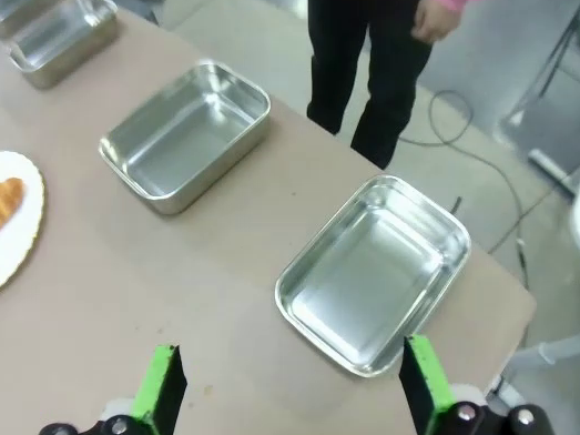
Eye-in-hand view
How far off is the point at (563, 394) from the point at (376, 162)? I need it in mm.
Around 1137mm, point to point.

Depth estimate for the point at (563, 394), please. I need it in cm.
The camera is 114.5cm from the point at (563, 394).

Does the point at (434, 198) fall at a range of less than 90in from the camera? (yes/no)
Yes

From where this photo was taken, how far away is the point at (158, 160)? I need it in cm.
Its depth is about 47.2cm.

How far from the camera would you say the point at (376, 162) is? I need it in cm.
Around 137.8cm.

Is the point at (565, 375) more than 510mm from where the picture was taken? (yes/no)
Yes

